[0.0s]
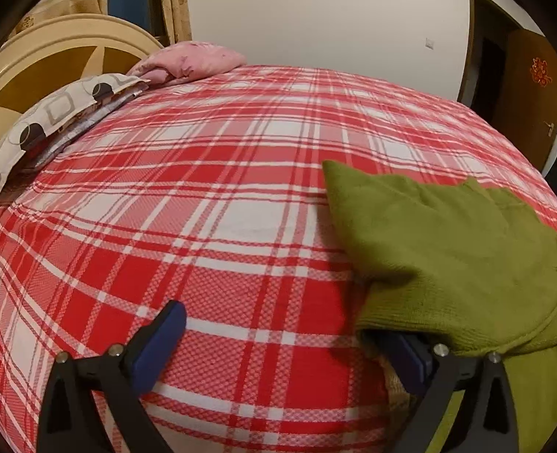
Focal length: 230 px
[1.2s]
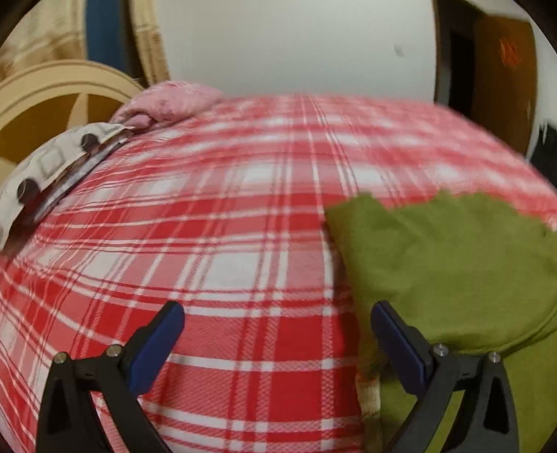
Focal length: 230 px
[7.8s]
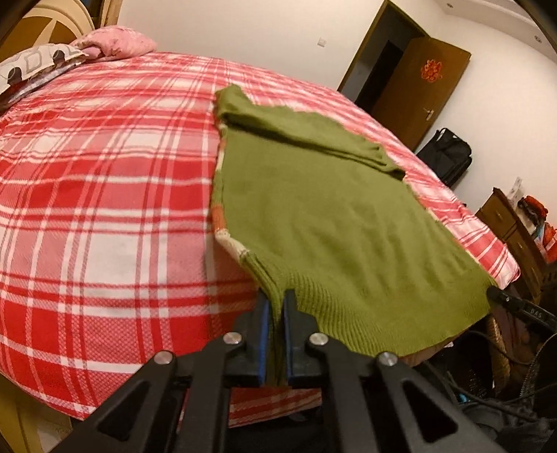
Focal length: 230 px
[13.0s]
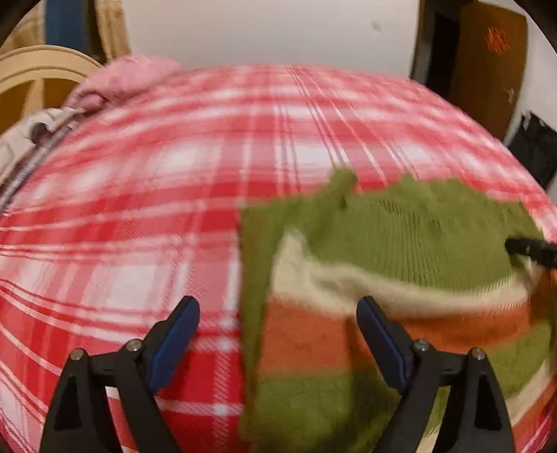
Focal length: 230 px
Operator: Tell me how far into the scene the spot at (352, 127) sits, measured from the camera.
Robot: approx. 33.6 centimeters
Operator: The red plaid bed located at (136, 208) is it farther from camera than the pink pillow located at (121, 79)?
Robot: no
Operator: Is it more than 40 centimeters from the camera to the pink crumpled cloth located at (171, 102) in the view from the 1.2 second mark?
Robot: yes
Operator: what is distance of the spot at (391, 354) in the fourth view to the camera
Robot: approx. 6.7 centimeters
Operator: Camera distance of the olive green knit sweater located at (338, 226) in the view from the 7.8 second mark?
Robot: approx. 23.5 centimeters
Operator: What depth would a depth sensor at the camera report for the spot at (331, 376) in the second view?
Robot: approx. 11.2 centimeters
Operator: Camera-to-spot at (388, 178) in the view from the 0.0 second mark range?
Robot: approx. 19.0 centimeters
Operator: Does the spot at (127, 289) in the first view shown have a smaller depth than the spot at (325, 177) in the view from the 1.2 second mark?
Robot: yes
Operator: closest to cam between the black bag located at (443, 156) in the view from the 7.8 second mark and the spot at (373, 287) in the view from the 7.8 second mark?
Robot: the spot at (373, 287) in the view from the 7.8 second mark
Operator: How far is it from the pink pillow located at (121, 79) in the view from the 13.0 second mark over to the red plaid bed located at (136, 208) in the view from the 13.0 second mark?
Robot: approx. 76.7 centimeters
